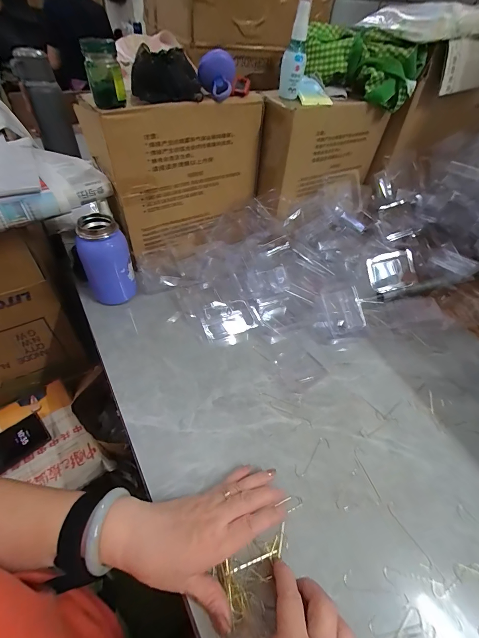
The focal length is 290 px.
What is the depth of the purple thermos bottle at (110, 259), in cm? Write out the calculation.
Opposite edges: (90, 214), (120, 304)
Physical size ≈ 15.8 cm
Size in the image = √((120 − 90)² + (304 − 214)²) = 95 px
Depth = focal length × physical size ÷ size in the image = 290 × 15.8 ÷ 95 = 48.2 cm
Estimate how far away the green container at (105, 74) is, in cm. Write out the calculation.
Opposite edges: (95, 38), (112, 109)
Physical size ≈ 9.4 cm
Size in the image = √((112 − 95)² + (109 − 38)²) = 73 px
Depth = focal length × physical size ÷ size in the image = 290 × 9.4 ÷ 73 = 37.3 cm
